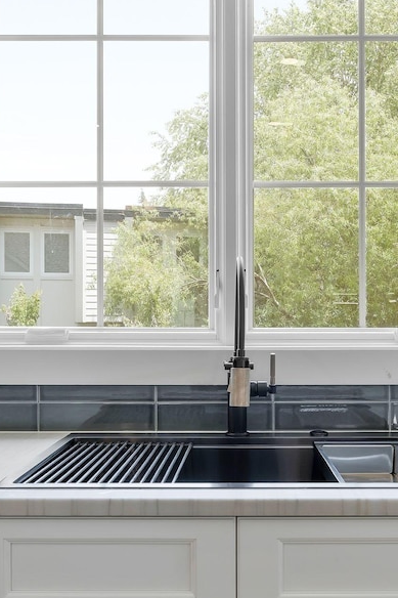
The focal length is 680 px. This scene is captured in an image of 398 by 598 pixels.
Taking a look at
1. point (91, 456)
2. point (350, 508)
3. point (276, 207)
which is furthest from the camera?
point (276, 207)

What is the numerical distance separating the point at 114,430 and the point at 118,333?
287mm

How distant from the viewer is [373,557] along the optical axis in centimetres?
132

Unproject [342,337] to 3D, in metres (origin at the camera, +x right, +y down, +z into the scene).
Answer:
(0.42, 0.11, 1.99)

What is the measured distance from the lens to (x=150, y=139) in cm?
207

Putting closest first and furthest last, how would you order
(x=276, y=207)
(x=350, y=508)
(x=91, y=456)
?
(x=350, y=508) → (x=91, y=456) → (x=276, y=207)

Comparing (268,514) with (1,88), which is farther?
(1,88)

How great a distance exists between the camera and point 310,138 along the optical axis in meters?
2.03

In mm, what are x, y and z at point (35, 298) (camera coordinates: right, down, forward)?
(-493, -1, 2082)

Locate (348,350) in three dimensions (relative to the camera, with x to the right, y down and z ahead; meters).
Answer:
(0.42, 0.15, 1.90)

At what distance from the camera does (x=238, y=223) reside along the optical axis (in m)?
1.99

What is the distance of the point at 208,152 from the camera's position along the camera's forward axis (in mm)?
2044

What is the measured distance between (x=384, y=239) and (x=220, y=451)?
79cm

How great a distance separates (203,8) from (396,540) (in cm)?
159

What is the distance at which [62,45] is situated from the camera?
2.10m

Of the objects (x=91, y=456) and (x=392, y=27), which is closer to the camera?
(x=91, y=456)

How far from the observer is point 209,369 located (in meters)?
1.93

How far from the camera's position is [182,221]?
205cm

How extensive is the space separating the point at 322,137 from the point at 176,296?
0.65 metres

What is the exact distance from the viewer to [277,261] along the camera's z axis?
2022 millimetres

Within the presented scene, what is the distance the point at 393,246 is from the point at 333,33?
0.66 metres

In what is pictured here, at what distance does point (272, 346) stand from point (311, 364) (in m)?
0.13

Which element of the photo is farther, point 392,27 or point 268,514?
point 392,27
